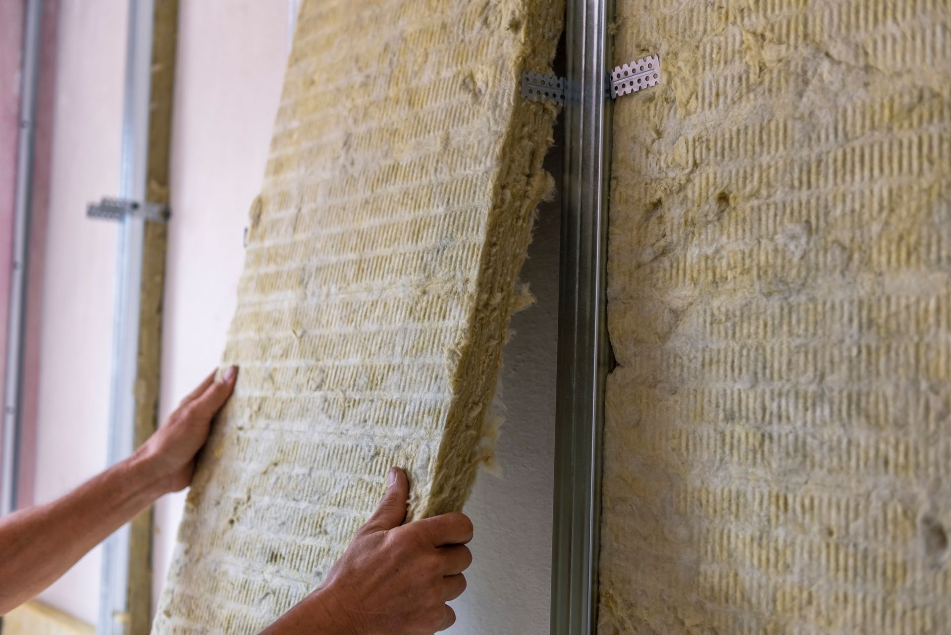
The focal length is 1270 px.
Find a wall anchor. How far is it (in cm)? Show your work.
Pixel: (128, 210)
Edges: (85, 208), (170, 212)
Size in the image = √((170 − 85)² + (212 − 208)²) = 85 px
True size ≈ 12.5 cm
Distance from the camera = focal length × true size / size in the image = 1270 × 12.5 / 85 = 186.8 cm
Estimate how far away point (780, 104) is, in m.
1.050
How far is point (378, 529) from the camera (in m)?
1.125
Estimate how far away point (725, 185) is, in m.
1.073
